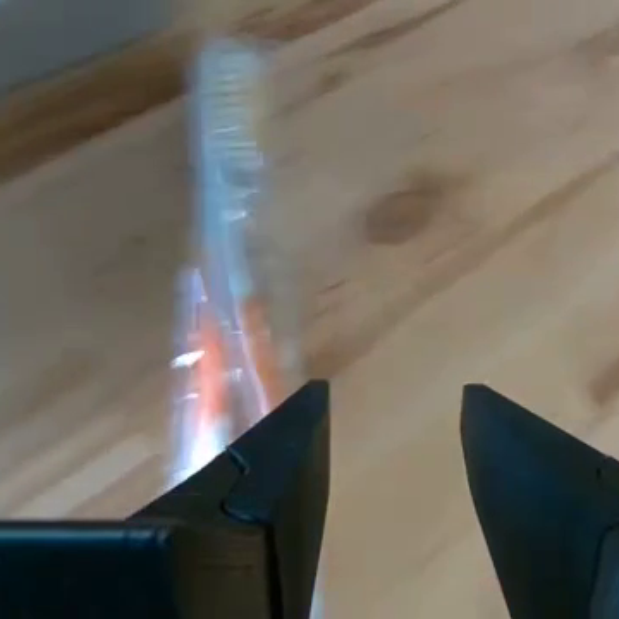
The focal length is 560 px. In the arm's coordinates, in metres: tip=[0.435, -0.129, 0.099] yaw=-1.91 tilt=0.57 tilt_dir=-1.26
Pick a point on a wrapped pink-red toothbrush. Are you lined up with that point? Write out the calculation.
Wrapped pink-red toothbrush: at (219, 327)
Where the gripper would land: (266, 371)
Offset right in the picture ≈ -0.015 m
Offset up in the picture ≈ 0.015 m
Picture right, in the arm's axes = (cos(yaw), sin(yaw)) = (cos(-1.91), sin(-1.91)) = (-0.333, -0.943)
Picture up, in the arm's axes = (-sin(yaw), cos(yaw)) = (0.943, -0.333)
Move = offset right · picture right + offset up · picture up = -0.015 · (-0.333, -0.943) + 0.015 · (0.943, -0.333) = (0.019, 0.009) m
Goal = tip + move = (0.435, -0.129) + (0.019, 0.009) = (0.454, -0.120) m
Length of the move = √(0.019² + 0.009²) = 0.021 m
Lined up (within 0.02 m)? 0.021 ≥ 0.02, so no
